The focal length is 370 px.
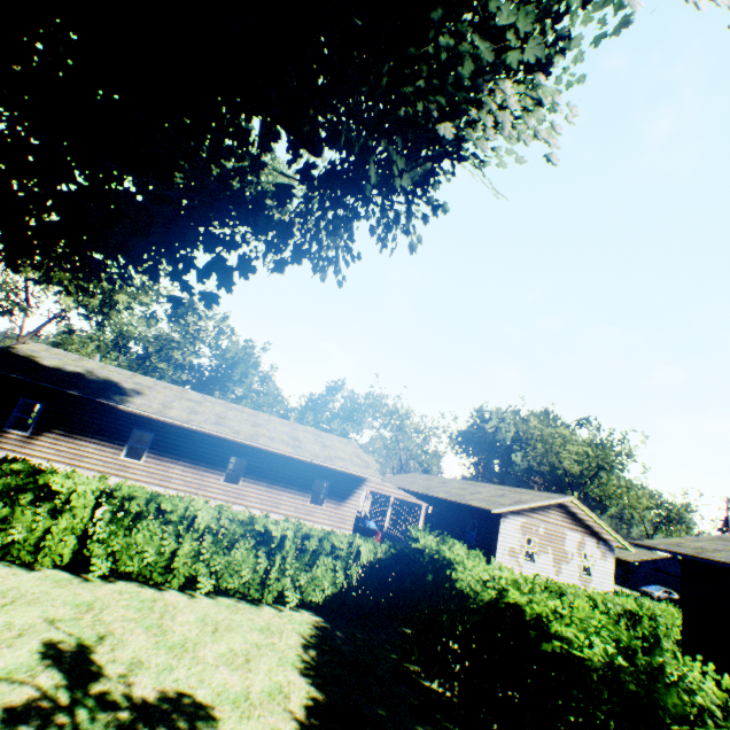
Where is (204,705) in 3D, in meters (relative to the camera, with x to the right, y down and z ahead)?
(-2.58, 5.48, 5.92)

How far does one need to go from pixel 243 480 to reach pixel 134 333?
4532 centimetres

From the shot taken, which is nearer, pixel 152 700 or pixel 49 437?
pixel 152 700

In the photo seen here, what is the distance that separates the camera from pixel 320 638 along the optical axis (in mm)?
9415

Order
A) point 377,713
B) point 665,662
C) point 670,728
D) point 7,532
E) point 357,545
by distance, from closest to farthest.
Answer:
point 670,728
point 665,662
point 377,713
point 7,532
point 357,545

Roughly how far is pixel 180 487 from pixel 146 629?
12.7 m

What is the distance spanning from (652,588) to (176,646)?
187 ft

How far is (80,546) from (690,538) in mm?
19409

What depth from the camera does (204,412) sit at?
21.4 meters

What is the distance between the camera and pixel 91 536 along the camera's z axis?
379 inches

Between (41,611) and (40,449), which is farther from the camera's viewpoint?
(40,449)

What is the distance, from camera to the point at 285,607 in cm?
1078

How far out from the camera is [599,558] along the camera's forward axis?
25.4 meters

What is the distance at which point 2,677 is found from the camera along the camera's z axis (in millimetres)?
5347

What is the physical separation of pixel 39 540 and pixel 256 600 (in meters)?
5.71

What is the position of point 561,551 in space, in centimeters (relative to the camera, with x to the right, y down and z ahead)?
(1301, 1234, 2430)

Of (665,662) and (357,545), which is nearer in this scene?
(665,662)

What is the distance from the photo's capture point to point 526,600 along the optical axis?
5.67 meters

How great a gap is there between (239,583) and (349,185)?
1219 cm

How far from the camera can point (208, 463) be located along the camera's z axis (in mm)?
19904

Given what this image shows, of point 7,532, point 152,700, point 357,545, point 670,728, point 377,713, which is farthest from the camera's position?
point 357,545

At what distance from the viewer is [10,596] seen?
747 centimetres

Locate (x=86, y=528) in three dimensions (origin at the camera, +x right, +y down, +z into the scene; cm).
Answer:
(-730, 429, 963)
